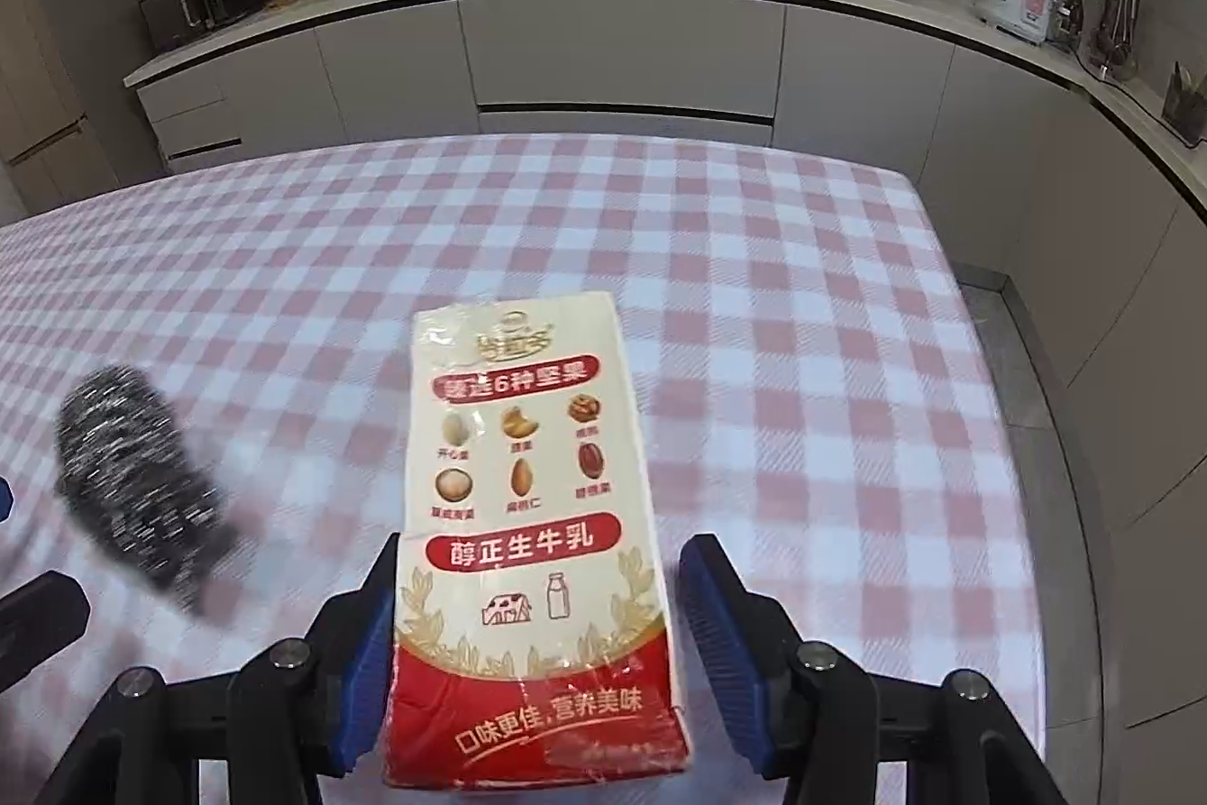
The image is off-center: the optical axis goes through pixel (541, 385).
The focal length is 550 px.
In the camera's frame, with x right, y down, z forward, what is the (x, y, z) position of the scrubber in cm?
(-10.9, 2.2, 11.3)
